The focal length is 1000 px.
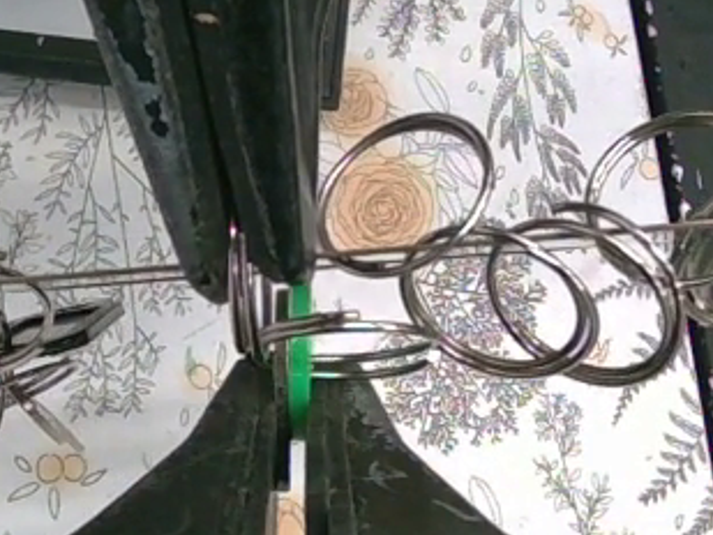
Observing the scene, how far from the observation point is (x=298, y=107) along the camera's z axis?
0.305ft

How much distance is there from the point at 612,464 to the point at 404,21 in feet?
0.591

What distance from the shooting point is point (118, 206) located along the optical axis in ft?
1.147

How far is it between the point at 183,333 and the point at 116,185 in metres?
0.058

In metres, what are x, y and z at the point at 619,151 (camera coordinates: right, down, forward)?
(0.096, -0.043, 0.367)

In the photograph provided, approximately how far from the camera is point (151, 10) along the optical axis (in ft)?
0.276

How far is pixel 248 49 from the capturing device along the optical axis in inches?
3.41

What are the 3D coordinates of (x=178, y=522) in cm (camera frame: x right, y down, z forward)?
(-1.5, 2.2, 8.4)

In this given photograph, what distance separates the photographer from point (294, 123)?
0.302 feet

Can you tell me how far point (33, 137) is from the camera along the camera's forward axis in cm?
35.0

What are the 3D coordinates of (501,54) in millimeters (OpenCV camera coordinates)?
(55, -82, 380)

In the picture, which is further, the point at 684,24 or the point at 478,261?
the point at 684,24

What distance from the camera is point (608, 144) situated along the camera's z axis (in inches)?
14.94

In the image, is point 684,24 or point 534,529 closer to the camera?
point 534,529

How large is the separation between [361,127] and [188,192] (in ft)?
0.909

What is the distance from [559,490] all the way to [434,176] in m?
0.121

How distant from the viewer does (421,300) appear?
14.02 inches

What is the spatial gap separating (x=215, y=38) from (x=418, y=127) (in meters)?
0.283

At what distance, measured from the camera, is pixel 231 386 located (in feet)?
0.426

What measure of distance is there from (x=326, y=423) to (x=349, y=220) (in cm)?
24.9
